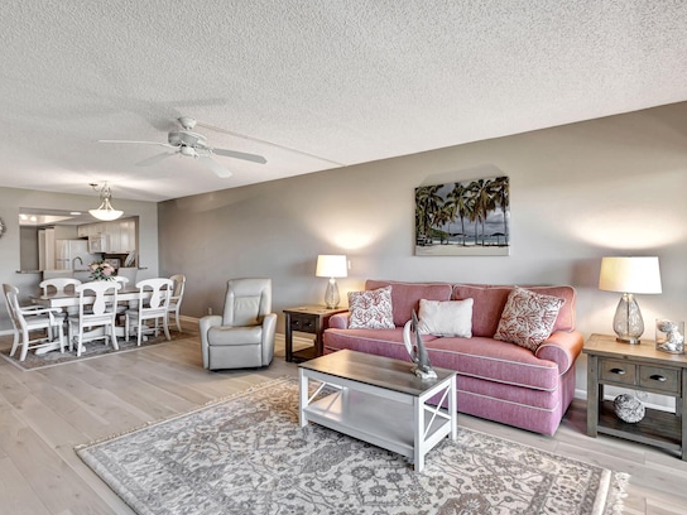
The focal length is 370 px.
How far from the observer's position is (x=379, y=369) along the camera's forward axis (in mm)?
2655

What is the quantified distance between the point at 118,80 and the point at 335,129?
5.53 feet

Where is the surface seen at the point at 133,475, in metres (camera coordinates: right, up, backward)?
(-1.21, -1.25, -2.21)

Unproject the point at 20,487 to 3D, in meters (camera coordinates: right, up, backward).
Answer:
(-1.77, -1.27, -2.13)

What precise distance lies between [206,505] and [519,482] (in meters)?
1.68

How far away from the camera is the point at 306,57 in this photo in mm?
2178

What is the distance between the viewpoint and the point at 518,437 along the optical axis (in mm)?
2559

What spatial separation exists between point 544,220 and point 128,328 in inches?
223

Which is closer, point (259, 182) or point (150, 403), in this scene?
point (150, 403)

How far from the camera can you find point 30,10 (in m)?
1.78

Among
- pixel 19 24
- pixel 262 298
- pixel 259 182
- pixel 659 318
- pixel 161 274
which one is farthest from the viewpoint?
pixel 161 274

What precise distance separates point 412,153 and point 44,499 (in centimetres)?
407

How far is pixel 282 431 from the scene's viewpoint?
270 centimetres

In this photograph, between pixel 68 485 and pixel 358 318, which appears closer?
pixel 68 485

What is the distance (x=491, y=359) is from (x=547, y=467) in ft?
2.43

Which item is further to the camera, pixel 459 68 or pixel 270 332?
pixel 270 332

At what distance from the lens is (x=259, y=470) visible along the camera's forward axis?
2230 millimetres

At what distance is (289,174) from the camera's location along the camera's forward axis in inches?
213

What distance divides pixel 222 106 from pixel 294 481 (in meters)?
2.64

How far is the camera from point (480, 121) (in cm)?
319

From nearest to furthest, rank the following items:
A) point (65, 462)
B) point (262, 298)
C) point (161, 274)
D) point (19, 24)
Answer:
point (19, 24) → point (65, 462) → point (262, 298) → point (161, 274)

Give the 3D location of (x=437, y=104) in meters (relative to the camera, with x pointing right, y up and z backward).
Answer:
(0.73, 1.19, -2.83)

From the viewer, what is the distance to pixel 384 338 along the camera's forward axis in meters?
3.36
